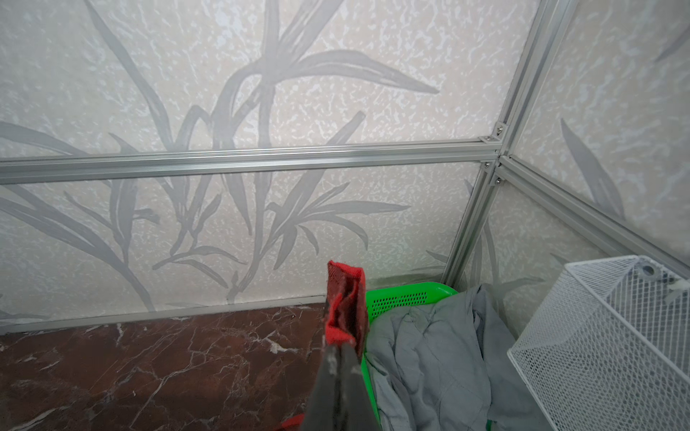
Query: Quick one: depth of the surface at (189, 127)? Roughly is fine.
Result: 16 in.
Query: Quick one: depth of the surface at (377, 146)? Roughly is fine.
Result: 17 in.
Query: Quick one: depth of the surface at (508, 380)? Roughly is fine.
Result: 16 in.
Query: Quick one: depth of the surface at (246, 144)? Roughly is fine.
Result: 17 in.
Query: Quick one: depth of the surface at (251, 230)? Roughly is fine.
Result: 22 in.
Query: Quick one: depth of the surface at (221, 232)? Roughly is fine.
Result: 21 in.
